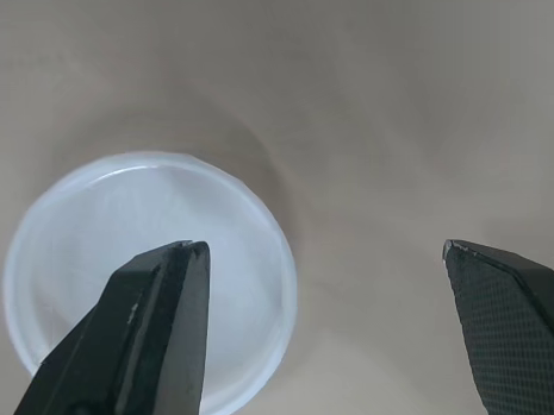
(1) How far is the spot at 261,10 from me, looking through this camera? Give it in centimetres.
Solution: 11.1 cm
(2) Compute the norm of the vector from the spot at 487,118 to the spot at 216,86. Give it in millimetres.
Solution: 67 mm
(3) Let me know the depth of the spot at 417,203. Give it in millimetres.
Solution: 116 mm
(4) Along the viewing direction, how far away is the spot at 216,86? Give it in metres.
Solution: 0.112 m
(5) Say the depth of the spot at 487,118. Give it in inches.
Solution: 4.6 in
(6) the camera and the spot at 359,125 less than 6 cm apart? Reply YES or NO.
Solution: NO
